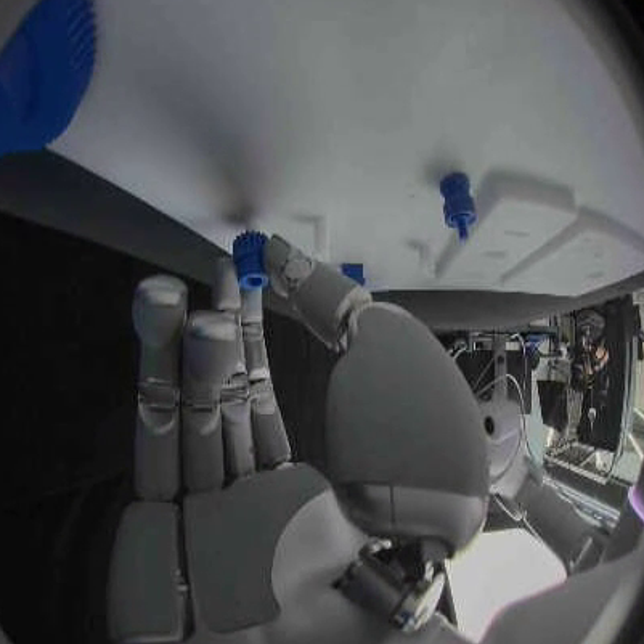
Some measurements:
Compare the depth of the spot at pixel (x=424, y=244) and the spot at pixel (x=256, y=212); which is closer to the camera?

The spot at pixel (x=256, y=212)

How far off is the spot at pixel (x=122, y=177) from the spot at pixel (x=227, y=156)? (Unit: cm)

Approximately 5.5 cm

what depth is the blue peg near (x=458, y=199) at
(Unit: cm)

Approximately 8.0 cm

